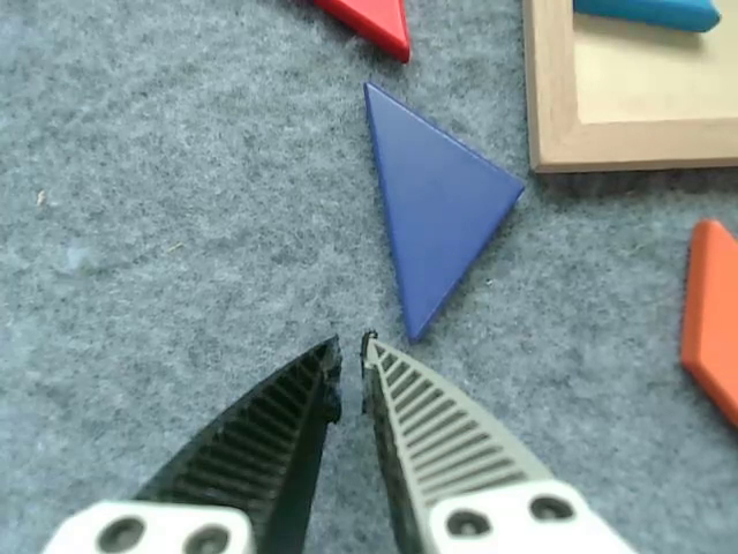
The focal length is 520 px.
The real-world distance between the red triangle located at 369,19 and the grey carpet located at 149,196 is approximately 7.3 centimeters.
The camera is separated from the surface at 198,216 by 13.7 centimeters.
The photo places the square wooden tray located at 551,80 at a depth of 12.7 centimeters.
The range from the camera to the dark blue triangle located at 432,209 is 12.6 centimeters.
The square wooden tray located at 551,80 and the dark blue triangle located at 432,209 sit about 4.3 centimeters from each other.
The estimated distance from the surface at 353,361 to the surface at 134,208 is 7.1 centimeters.
